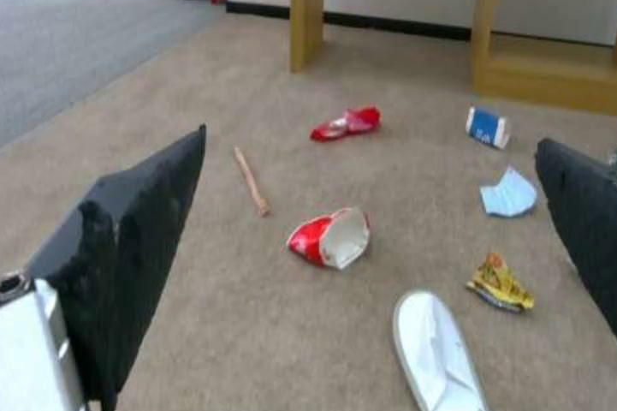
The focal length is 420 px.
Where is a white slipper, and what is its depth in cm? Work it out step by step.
Position in the image: (432, 349)
Edges: (405, 373), (466, 350)
Apparent size = √((466 − 405)² + (373 − 350)²) = 65 px
True size ≈ 10.1 cm
Depth = focal length × true size / apparent size = 420 × 10.1 / 65 = 65.3 cm
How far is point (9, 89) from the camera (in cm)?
134.7
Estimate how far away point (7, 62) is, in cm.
152.0
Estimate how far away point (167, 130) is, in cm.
117.3
